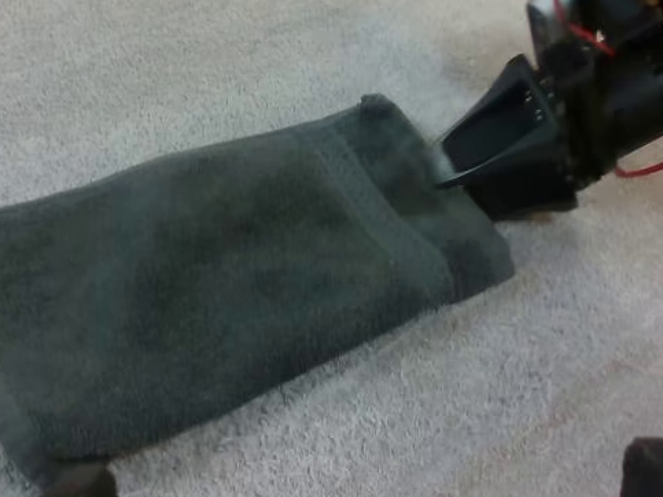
### How long would a straight line from the point at column 415, row 192 to the point at column 622, row 250 be in cm? No need to be exact. Say it as you would aloud.
fourteen centimetres

### Which is nearest the camera out of the point at column 124, row 146 and the point at column 423, row 39?
the point at column 124, row 146

### What's the distance to the point at column 128, row 129 from the camera position in cm? No need to be exact. Say it as you would aloud.
forty-six centimetres

### What's the camera's distance to the point at column 622, row 250 in cm? No need to be exact. Say it as you would aloud.
fifty centimetres

### Under 10 centimetres from the camera, the point at column 183, row 420? Answer yes or no.
no

### distance camera the point at column 415, row 192
(in cm) No need to be exact. Say it as you would aloud.
forty-six centimetres

### Estimate how far the point at column 183, row 420 lies from the point at column 128, row 129 in the physical scene. (in cm) No need to be exact. Say it as you would aloud.
seventeen centimetres

